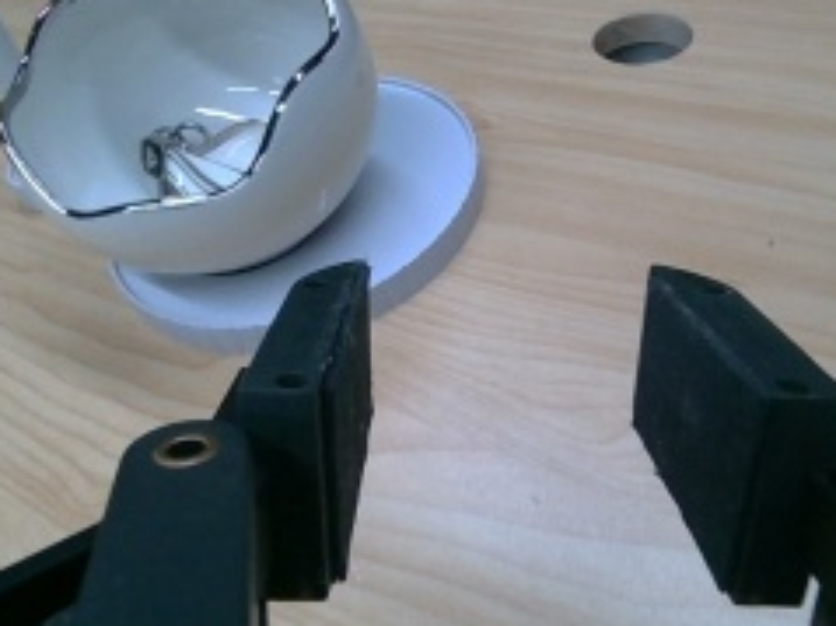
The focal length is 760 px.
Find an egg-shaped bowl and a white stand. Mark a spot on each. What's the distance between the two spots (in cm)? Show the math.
Egg-shaped bowl: pixel (201, 99), depth ≈ 33.0 cm
White stand: pixel (411, 204), depth ≈ 30.9 cm
Offset in the image plane ≈ 10.4 cm
Depth offset = 33.0 - 30.9 = 2.1 cm
Total distance = √(offset in the image plane² + depth offset²) = √(10.4² + 2.1²) = 10.6 cm
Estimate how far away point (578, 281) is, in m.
0.283
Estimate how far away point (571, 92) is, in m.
0.365
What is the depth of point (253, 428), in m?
0.075
